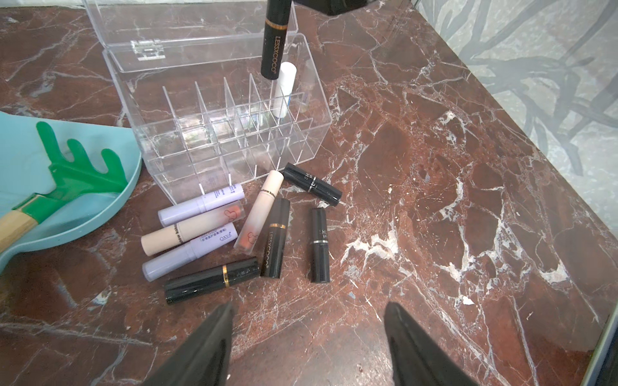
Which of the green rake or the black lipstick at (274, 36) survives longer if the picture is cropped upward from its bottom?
the black lipstick
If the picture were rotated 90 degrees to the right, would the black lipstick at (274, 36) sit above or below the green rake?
below
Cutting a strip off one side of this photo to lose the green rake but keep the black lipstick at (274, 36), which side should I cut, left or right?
left
